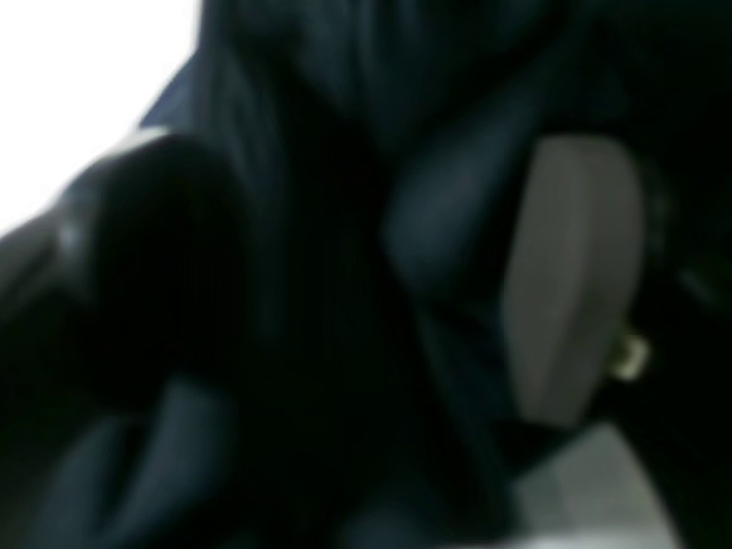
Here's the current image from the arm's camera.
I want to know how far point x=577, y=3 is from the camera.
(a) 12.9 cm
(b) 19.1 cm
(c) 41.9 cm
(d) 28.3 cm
(a)
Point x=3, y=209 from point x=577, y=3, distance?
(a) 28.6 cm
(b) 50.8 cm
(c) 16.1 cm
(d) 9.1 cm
(c)
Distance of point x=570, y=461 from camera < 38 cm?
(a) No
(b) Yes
(b)
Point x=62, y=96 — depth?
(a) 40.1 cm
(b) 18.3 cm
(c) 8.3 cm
(b)
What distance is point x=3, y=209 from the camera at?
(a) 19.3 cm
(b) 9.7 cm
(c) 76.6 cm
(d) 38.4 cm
(a)
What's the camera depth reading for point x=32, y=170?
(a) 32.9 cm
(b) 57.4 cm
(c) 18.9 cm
(c)
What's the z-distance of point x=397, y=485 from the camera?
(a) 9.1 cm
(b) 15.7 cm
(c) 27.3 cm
(b)
